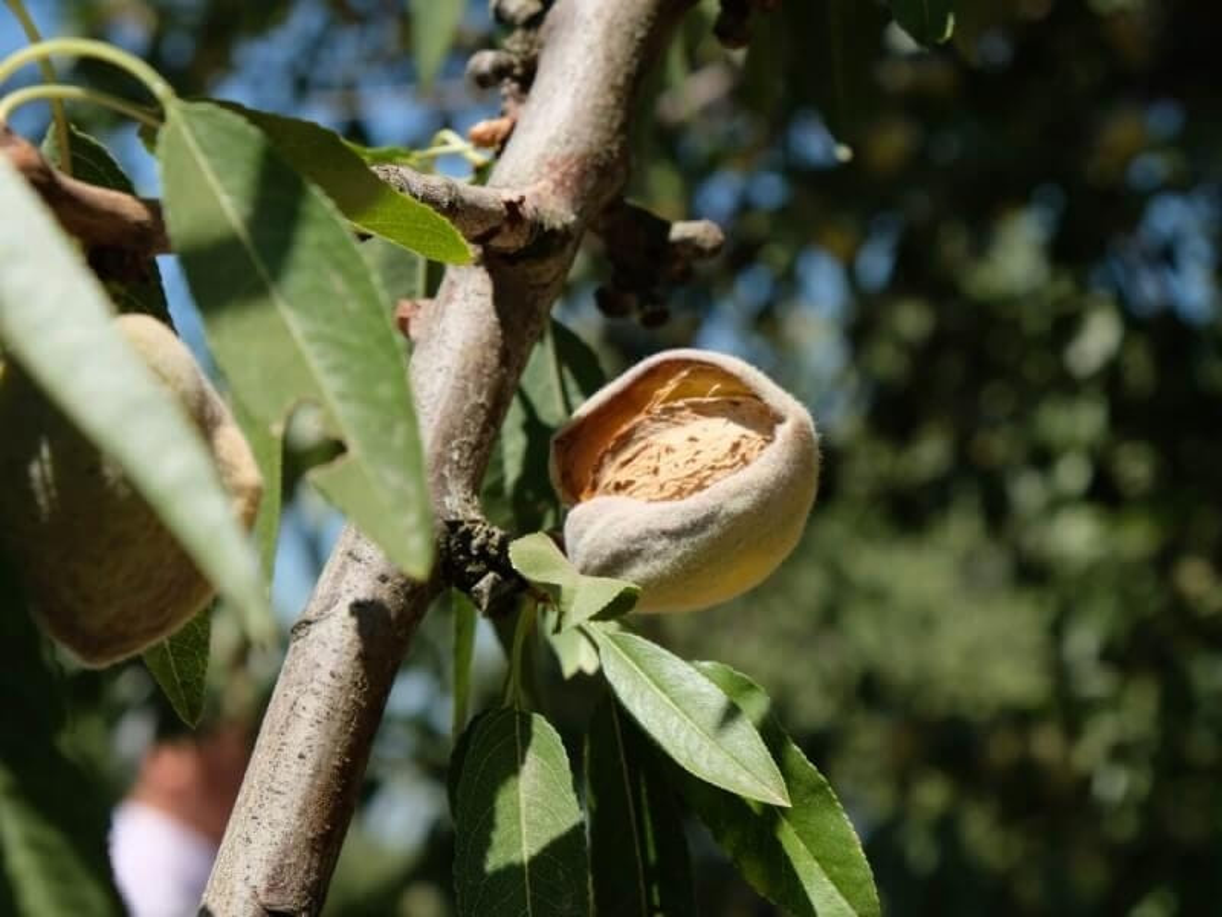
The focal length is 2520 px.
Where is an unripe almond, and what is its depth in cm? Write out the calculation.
Position in the image: (686, 479)
Opposite edges: (564, 537), (811, 421)
Size in pixels = √((811 - 564)² + (537 - 421)²) = 273 px
True size ≈ 3.6 cm
Distance from the camera = focal length · true size / size in pixels = 2520 · 3.6 / 273 = 33.2 cm
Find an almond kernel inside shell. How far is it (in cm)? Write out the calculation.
Position in the image: (666, 436)
Opposite edges: (559, 468), (767, 405)
Size in pixels = √((767 - 559)² + (468 - 405)²) = 217 px
True size ≈ 2.9 cm
Distance from the camera = focal length · true size / size in pixels = 2520 · 2.9 / 217 = 33.7 cm
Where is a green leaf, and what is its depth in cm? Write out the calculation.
Position in the image: (295, 318)
Opposite edges: (181, 103), (428, 570)
Size in pixels = √((428 - 181)² + (570 - 103)²) = 528 px
True size ≈ 5.4 cm
Distance from the camera = focal length · true size / size in pixels = 2520 · 5.4 / 528 = 25.8 cm
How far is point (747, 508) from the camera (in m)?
0.319
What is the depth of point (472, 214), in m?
0.321
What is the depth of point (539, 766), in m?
0.320
